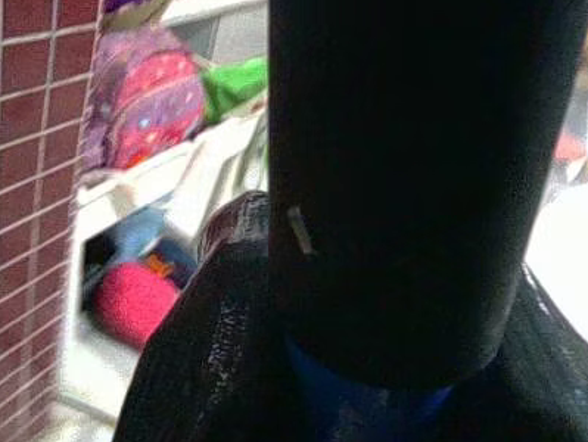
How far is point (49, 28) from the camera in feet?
1.606

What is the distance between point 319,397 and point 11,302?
2.247 feet

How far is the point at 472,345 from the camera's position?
0.196 feet

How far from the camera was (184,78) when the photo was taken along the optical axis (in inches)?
34.61

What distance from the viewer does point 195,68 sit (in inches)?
36.29

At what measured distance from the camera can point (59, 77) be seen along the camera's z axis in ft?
1.750

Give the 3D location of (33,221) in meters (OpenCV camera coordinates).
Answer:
(-0.269, 0.000, 0.618)

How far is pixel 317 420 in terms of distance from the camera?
0.214 ft

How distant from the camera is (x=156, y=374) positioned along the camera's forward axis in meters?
0.059

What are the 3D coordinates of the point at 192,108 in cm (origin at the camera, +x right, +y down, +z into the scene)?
(-15.6, -17.3, 90.8)

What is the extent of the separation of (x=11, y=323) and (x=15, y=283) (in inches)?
2.58

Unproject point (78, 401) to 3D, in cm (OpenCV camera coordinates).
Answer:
(-35.0, 29.2, 99.3)

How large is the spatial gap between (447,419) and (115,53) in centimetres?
81.0

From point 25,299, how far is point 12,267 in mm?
72

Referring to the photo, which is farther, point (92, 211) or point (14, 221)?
point (92, 211)

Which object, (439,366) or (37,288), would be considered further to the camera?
(37,288)

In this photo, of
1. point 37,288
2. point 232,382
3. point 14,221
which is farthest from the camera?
point 37,288

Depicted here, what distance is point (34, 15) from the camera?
0.471m

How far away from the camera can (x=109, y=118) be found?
79.2 cm

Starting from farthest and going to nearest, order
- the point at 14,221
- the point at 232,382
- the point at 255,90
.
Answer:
the point at 255,90
the point at 14,221
the point at 232,382

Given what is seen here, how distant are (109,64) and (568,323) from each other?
803mm

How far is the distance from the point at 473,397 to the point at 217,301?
0.028 meters

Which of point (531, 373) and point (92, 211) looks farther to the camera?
point (92, 211)
